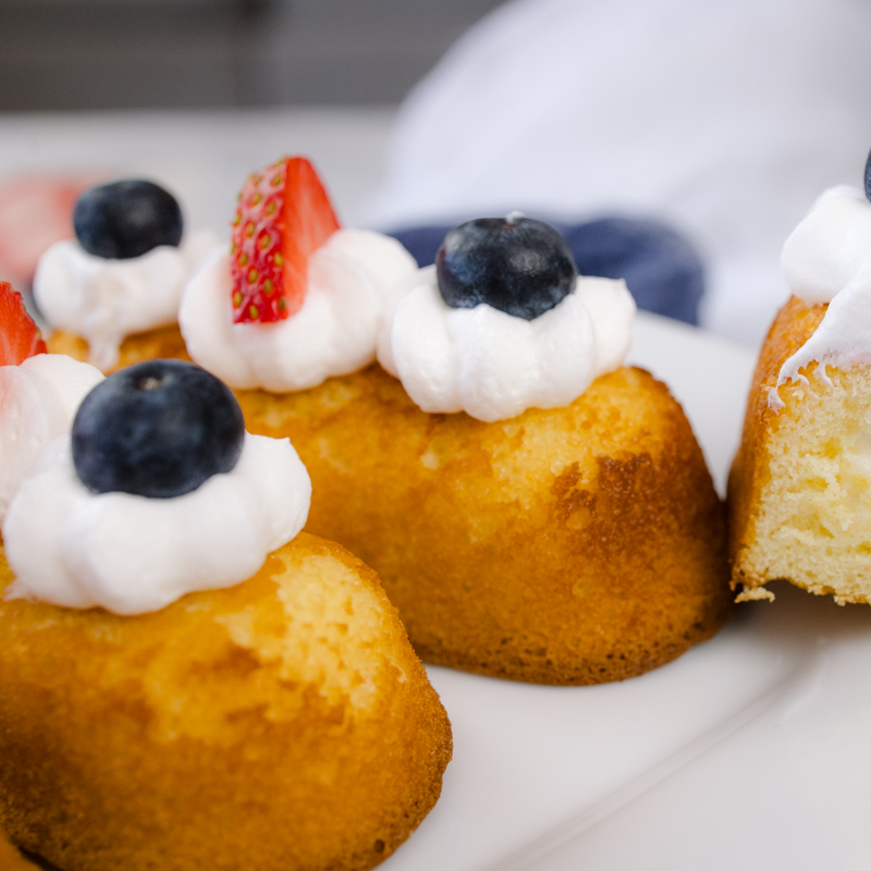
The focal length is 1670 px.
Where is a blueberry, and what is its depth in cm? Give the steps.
Location: (156, 430)
Edges: (73, 446), (243, 413)
Size in pixels = sqrt((243 - 73)^2 + (446 - 413)^2) = 173 px
Actual size ≈ 1.6 cm
Distance from the camera = focal length * actual size / size in pixels = 1670 * 1.6 / 173 = 15.4 cm
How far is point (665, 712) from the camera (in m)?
0.194
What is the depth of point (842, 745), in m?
0.179
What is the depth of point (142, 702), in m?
0.162
